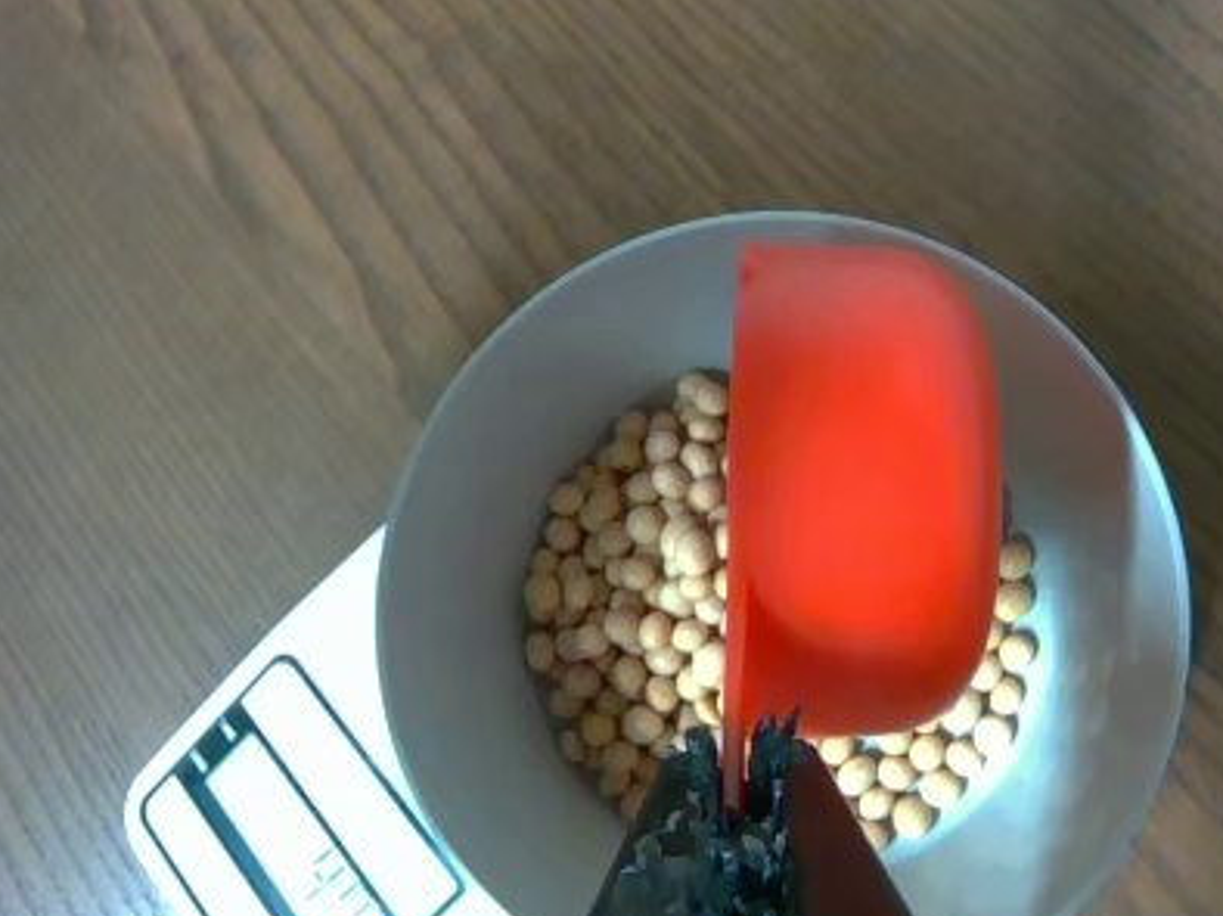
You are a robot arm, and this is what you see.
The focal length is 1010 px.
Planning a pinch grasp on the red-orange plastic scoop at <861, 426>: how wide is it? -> The red-orange plastic scoop at <861, 426>: about 1.1 inches.
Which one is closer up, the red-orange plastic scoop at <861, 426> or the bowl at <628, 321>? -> The red-orange plastic scoop.
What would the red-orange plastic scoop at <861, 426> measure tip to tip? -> It's 2.2 inches long.
